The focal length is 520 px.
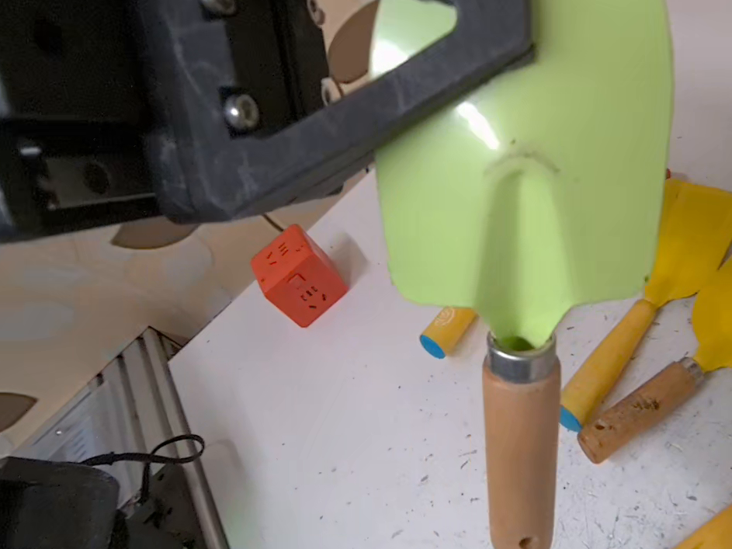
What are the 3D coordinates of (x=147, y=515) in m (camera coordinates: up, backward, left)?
(-0.197, -0.492, 0.183)

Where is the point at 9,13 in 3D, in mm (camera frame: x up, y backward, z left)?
(45, -120, 65)

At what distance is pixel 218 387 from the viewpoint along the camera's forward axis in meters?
0.58

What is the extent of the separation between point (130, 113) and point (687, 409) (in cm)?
32.0

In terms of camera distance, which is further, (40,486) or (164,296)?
(164,296)

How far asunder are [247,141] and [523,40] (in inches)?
2.56

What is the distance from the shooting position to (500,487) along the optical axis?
0.498 ft

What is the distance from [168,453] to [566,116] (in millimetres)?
532

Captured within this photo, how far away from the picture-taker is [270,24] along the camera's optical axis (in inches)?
5.53

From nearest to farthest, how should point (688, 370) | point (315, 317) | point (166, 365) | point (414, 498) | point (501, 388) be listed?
point (501, 388), point (688, 370), point (414, 498), point (315, 317), point (166, 365)

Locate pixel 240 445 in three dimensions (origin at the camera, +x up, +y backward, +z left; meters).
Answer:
(-0.149, -0.511, 0.111)

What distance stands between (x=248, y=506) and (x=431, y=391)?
7.29 inches

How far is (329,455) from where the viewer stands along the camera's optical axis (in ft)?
1.44

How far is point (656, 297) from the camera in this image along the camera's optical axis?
33.9cm

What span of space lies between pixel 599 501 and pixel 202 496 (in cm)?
35.1

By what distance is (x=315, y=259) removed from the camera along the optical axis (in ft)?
1.70

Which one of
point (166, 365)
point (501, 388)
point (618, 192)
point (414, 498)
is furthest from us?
point (166, 365)

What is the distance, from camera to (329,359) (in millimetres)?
505

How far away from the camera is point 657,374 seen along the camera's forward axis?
0.30 metres

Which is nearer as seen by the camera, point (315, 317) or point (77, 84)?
point (77, 84)

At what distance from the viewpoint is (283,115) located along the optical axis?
0.14 metres

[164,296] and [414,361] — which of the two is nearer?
[414,361]

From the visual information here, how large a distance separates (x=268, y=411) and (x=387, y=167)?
1.371 feet
